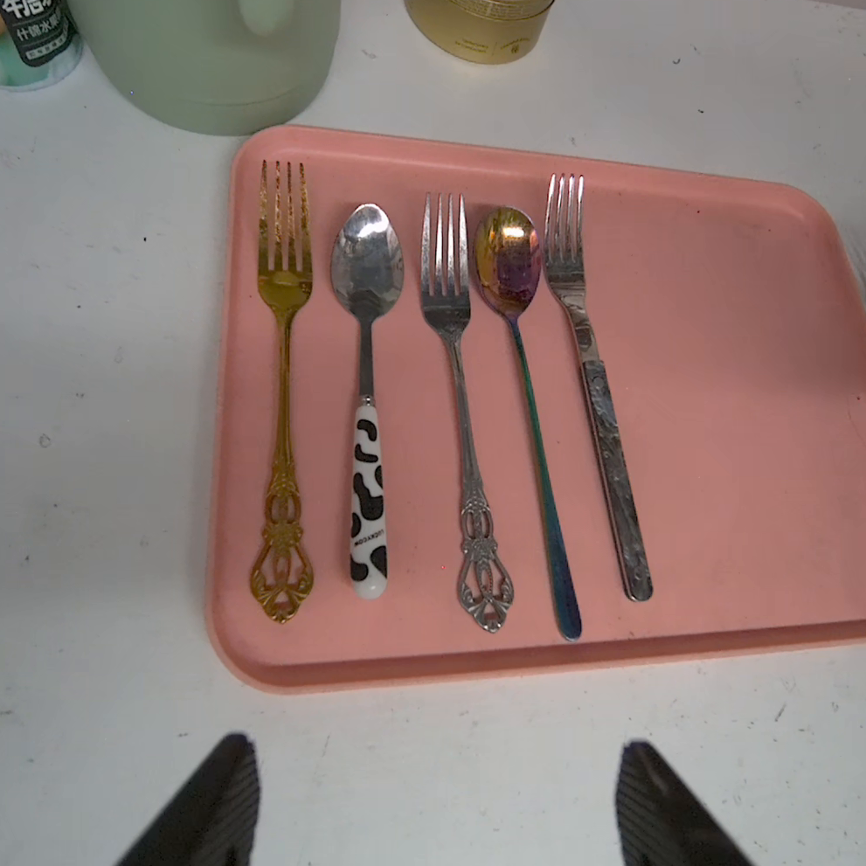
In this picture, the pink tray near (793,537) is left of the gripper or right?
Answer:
Right
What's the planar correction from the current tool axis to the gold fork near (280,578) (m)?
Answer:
0.069m to the left and 0.077m down
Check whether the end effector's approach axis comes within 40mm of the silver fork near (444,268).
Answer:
Yep
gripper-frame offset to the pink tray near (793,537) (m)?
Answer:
0.189m to the right, 0.103m down and 0.195m forward
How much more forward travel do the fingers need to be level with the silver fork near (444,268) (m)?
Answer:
0.263m
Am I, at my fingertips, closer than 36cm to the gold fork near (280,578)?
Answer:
Yep
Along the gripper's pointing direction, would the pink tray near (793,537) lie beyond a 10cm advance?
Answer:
Yep
